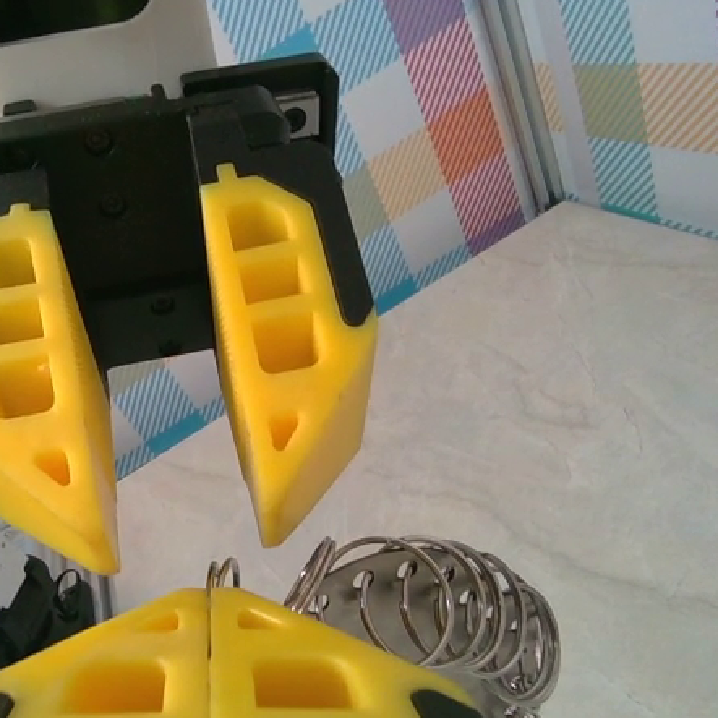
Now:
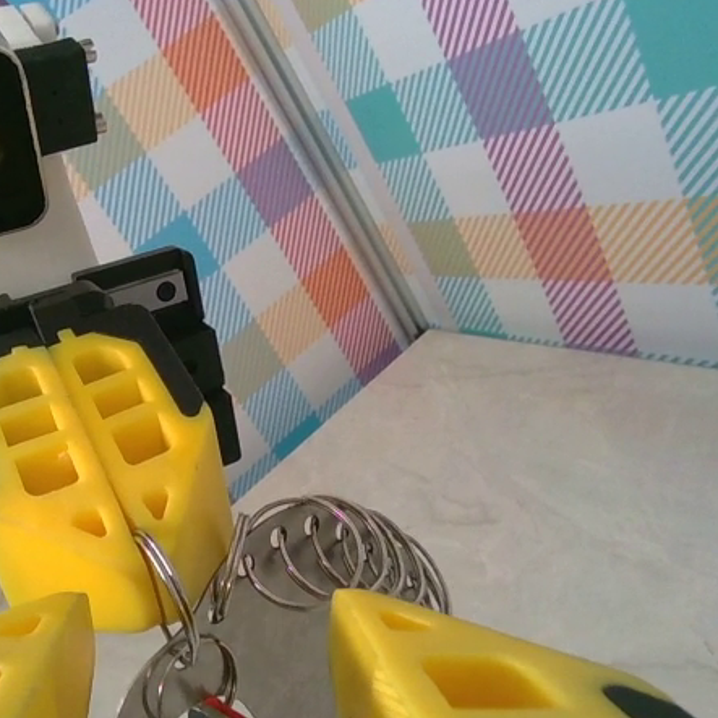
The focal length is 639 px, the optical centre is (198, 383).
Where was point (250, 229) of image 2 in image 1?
[380, 54]
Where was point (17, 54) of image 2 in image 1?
out of view
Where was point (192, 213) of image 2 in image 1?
[316, 26]
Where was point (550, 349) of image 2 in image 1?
[711, 242]
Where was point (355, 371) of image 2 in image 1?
[467, 238]
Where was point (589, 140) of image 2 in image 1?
out of view
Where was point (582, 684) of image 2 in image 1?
on the gripper
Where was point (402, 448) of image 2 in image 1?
[504, 330]
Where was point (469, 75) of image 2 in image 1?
out of view
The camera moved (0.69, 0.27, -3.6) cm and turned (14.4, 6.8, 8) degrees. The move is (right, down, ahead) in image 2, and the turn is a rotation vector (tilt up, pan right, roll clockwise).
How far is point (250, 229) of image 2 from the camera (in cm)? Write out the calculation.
Same point in image 1: (380, 54)
Lens distortion: small
With the camera's turn undone = (380, 54) rotated by (-14.4, -6.8, -8) degrees = (256, 228)
Parallax in x = 256 - 250 = 6 px, too small to triangulate
Depth ≈ 86.5 cm
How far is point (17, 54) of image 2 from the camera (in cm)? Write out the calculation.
Same point in image 1: out of view, so can't triangulate
Depth ≈ 13.5 cm
